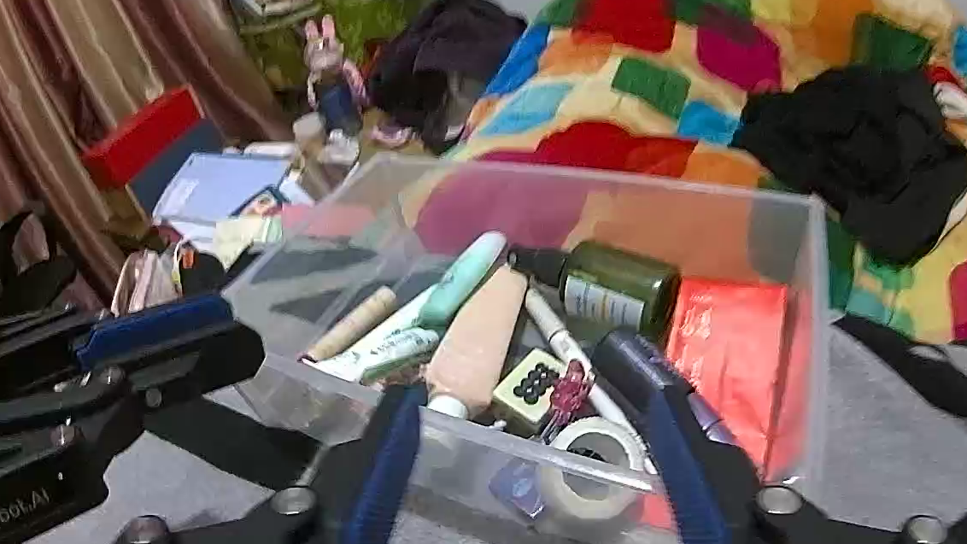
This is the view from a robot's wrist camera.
1. i need the depth for the tape roll at 581,498
15.9 cm
2. Estimate the green bottle's real width, not how big it looks in the image.
3.9 cm
3. Is the red box at 115,158 or is the green bottle the farther one from the camera?
the red box
